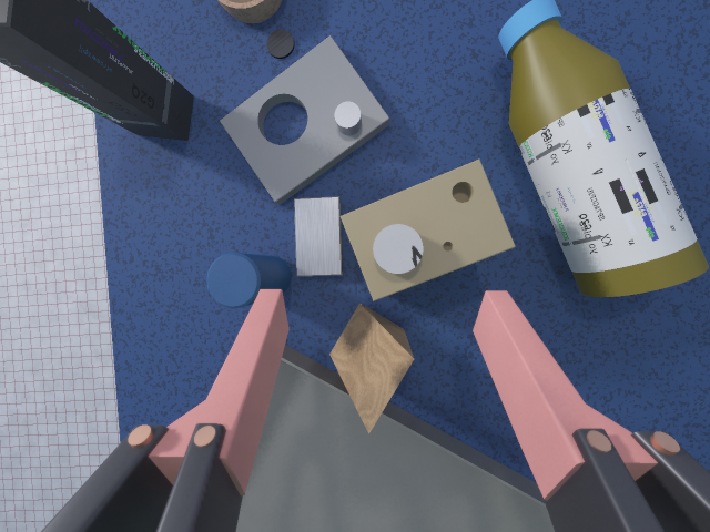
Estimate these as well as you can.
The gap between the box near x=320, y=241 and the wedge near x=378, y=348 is 2 cm.
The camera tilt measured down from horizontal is 85 degrees.
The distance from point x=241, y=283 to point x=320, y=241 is 7 cm.
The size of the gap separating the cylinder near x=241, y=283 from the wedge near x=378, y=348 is 5 cm.
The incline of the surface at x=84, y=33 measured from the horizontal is 90 degrees.
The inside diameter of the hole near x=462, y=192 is 1 cm.
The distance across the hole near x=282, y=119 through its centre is 4 cm.
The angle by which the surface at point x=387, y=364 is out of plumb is 28 degrees.
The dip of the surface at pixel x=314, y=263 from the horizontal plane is 0 degrees.
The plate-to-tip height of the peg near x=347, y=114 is 1 cm.
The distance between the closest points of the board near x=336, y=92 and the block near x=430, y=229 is 5 cm.
